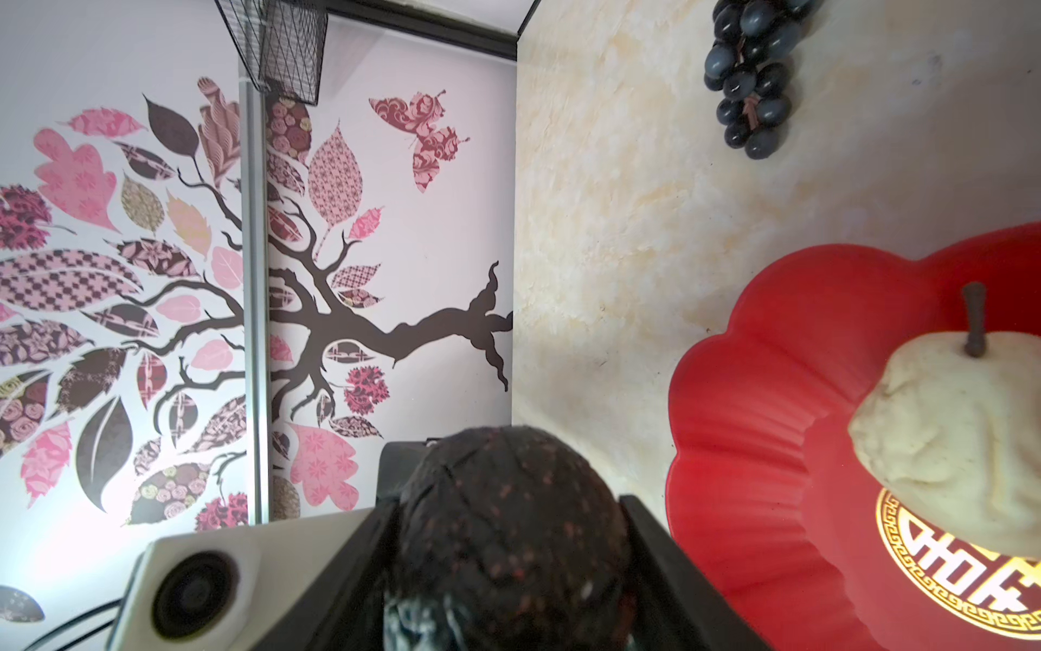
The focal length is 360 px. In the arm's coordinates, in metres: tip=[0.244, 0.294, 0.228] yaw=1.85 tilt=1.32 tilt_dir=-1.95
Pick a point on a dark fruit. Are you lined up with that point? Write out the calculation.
Dark fruit: at (771, 80)
Spot straight below the gripper: (891, 477)
Gap right in the picture: about -0.043 m
Gap up in the picture: about 0.207 m
Picture right, in the arm's axes = (cos(yaw), sin(yaw)) = (cos(1.85), sin(1.85)) = (-0.276, 0.961)
Picture up, in the arm's axes = (-sin(yaw), cos(yaw)) = (-0.961, -0.276)
Move = gap right * picture right + gap up * picture up = -0.043 * (-0.276, 0.961) + 0.207 * (-0.961, -0.276) = (-0.187, -0.098) m
Goal = tip + move = (0.244, 0.294) + (-0.187, -0.098) = (0.057, 0.196) m
Length of the move = sqrt((-0.187)^2 + (-0.098)^2) = 0.211 m
Lined up (within 0.02 m)? 0.211 >= 0.02, so no
